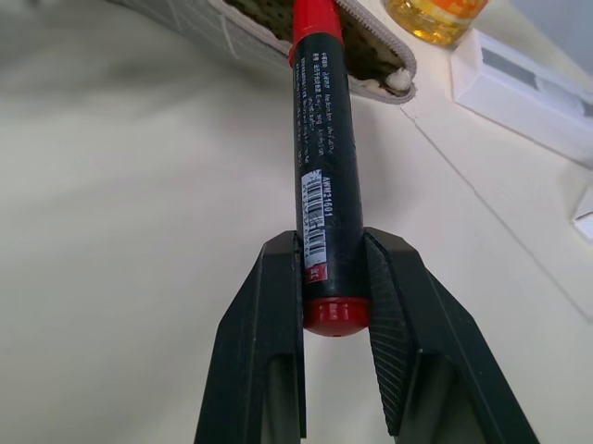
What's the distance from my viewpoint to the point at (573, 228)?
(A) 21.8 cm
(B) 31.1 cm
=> (B) 31.1 cm
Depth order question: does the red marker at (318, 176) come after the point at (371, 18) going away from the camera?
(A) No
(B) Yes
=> (A) No
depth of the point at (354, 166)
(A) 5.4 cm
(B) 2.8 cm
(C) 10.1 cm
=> (C) 10.1 cm
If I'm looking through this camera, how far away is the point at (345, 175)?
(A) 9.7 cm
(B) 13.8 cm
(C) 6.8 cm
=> (A) 9.7 cm
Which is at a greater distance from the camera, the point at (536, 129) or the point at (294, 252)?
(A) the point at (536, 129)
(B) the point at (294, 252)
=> (A) the point at (536, 129)
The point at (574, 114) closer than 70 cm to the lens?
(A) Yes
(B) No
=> (A) Yes
